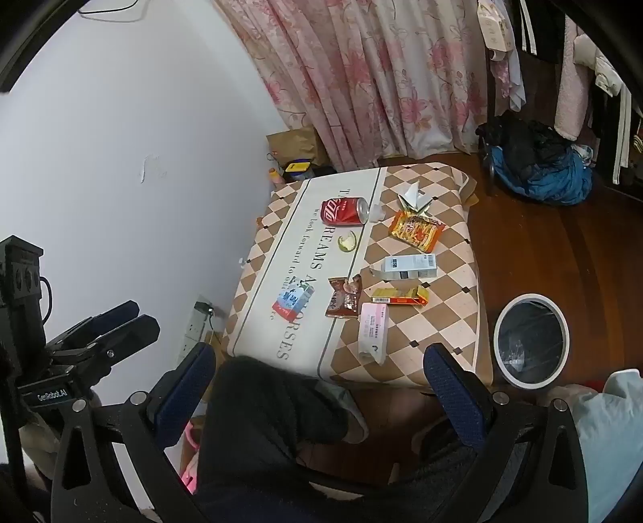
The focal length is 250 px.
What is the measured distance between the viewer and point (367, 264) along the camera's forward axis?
52.0 centimetres

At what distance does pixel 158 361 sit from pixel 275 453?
616mm

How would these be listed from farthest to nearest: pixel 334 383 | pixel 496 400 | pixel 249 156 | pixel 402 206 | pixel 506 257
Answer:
pixel 249 156 → pixel 506 257 → pixel 402 206 → pixel 334 383 → pixel 496 400

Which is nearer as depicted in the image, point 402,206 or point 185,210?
point 402,206

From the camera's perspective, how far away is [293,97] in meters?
1.068

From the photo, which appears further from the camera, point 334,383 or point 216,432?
point 334,383

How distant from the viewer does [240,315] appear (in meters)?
0.582

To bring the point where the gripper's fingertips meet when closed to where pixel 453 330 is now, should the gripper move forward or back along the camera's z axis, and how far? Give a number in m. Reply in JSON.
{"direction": "forward", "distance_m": 0.255}

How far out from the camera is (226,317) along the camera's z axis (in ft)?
3.418

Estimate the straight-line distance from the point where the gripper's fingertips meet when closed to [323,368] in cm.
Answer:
34.7

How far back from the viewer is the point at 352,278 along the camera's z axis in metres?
0.506

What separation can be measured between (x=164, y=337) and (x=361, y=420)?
0.741m

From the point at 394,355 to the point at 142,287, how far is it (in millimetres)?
784

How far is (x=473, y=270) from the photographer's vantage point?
16.75 inches

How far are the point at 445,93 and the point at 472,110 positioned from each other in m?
0.176

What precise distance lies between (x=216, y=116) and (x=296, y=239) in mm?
825

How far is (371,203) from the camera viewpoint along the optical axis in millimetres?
602

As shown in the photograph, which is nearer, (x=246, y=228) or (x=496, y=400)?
(x=496, y=400)

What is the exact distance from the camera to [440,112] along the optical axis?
0.962 m

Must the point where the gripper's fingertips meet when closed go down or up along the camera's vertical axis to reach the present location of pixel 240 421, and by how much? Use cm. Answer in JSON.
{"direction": "down", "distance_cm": 22.4}

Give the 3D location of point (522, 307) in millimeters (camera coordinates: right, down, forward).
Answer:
(550, 92, 500)

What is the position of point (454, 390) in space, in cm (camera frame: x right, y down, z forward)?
(4.9, 4.2, 7.3)

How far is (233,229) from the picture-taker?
109.7cm

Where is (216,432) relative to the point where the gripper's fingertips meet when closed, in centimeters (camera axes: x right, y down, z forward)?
(-17.7, 23.6, 20.6)

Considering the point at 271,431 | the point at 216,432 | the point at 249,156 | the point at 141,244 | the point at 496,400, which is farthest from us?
the point at 249,156

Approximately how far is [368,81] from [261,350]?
112.5 centimetres

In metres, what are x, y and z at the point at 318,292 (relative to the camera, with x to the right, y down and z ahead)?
(-0.003, 0.040, 0.533)
